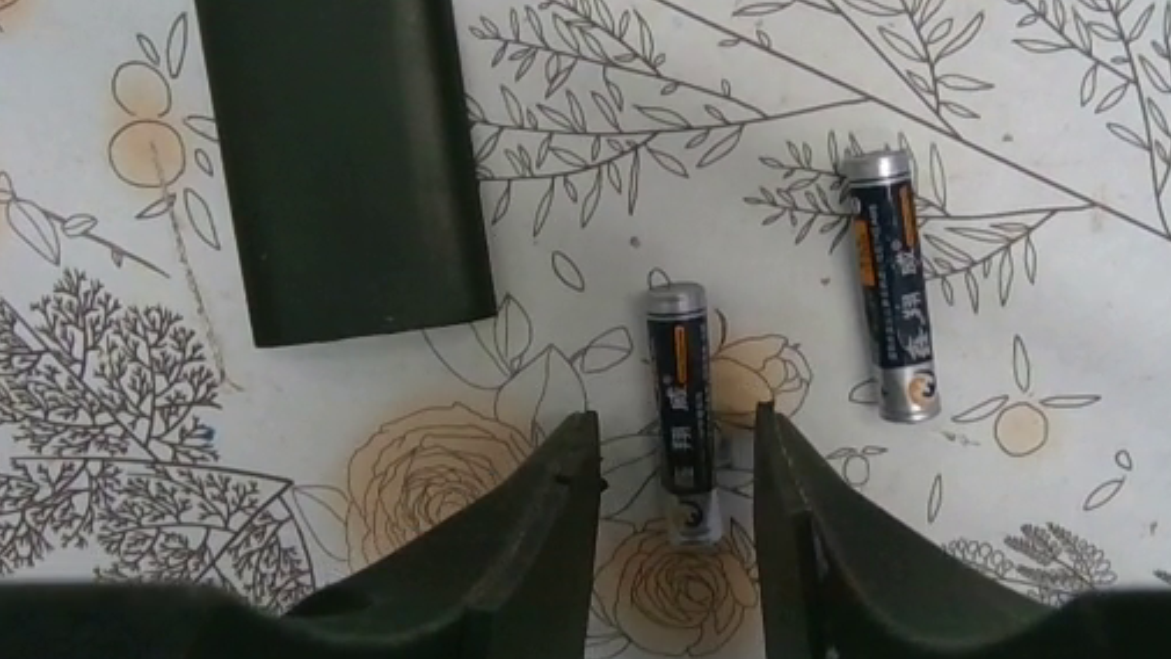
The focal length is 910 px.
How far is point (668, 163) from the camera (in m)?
0.145
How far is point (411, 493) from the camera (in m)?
0.157
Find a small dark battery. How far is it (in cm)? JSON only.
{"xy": [882, 175], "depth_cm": 13.6}
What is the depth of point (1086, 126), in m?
0.142
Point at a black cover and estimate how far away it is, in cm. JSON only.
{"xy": [325, 24], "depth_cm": 13.7}
